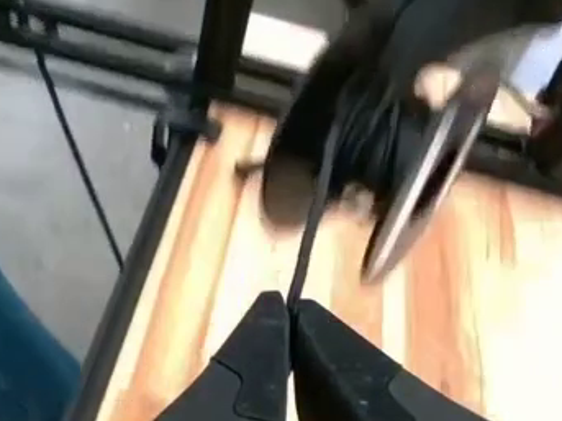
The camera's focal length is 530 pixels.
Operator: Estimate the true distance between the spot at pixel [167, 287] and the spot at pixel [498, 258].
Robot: about 11.8 inches
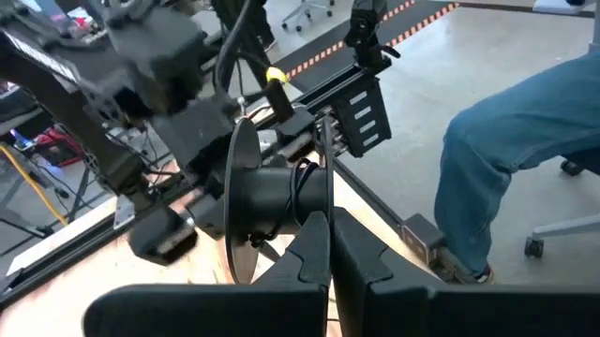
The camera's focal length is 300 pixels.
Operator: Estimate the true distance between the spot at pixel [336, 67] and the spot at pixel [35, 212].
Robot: about 110.6 inches
